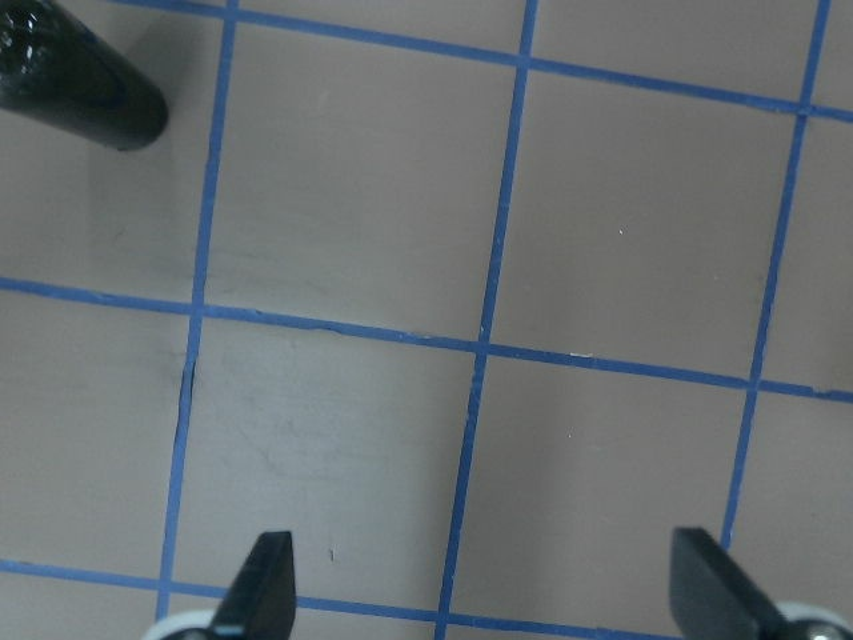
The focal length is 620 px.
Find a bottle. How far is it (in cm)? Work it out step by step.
Pixel: (63, 79)
Edges: (59, 127), (93, 33)
Size in pixels = √((93 − 59)² + (127 − 33)²) = 100 px
Actual size ≈ 6.3 cm
Depth = focal length × actual size ÷ size in pixels = 620 × 6.3 ÷ 100 = 39.1 cm
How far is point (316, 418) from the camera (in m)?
0.52
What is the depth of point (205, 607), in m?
0.53
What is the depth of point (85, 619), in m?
0.53
